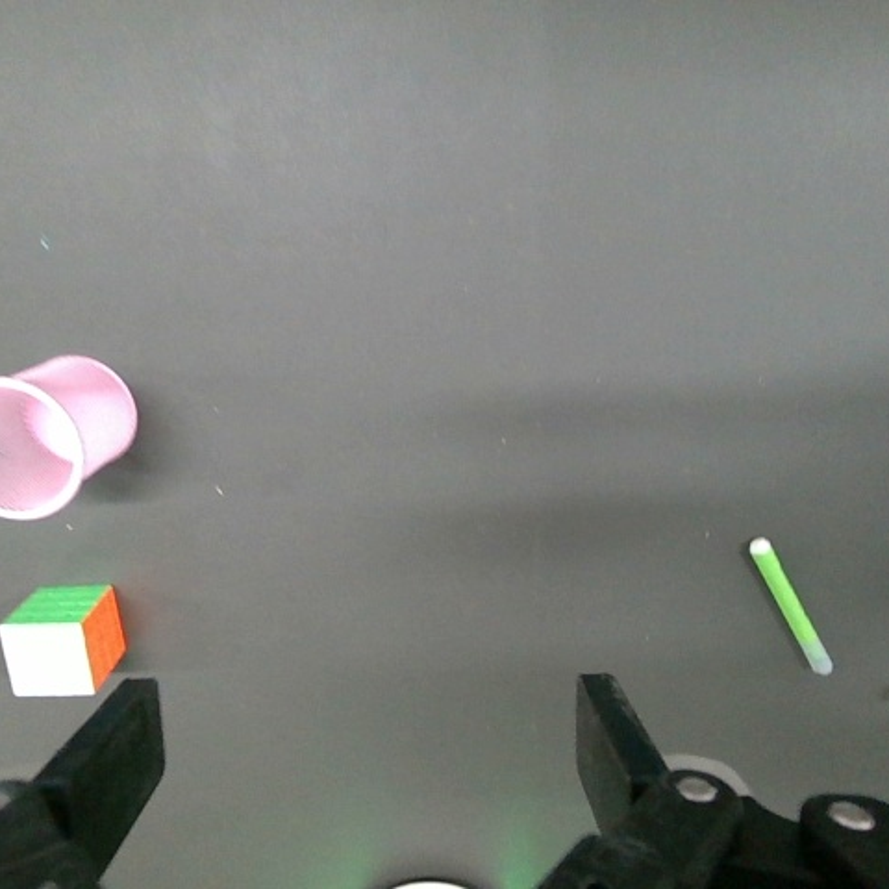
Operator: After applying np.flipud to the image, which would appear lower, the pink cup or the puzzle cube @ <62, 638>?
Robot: the pink cup
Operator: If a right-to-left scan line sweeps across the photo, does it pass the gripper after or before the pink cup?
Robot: before
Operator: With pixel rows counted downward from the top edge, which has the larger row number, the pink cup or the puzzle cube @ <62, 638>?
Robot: the puzzle cube
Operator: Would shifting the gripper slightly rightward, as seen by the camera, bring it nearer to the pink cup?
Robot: no
